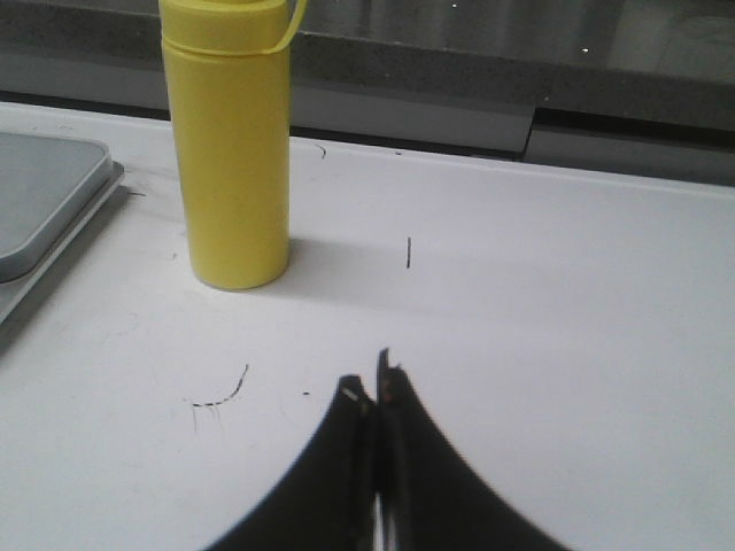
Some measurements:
> Could you figure out which of the surface at column 403, row 63 and the bottle near column 227, row 142 is farther away?
The surface at column 403, row 63
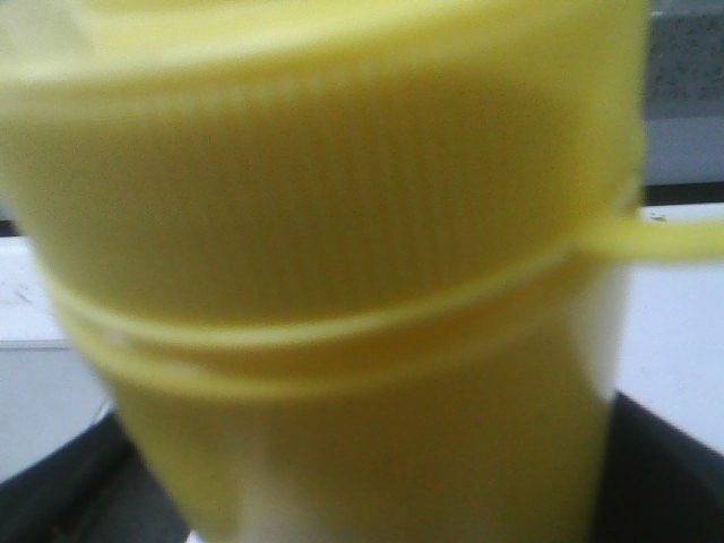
> Could you figure out which of the blurred bottle near column 339, row 226 and the surface at column 172, row 431 is farther away?
The blurred bottle near column 339, row 226
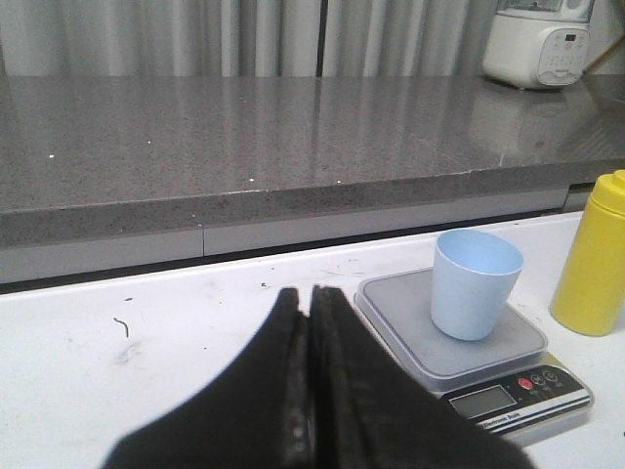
> Could you figure out which of the surface at column 208, row 215 and the white appliance near column 535, row 41 is farther away?
The white appliance near column 535, row 41
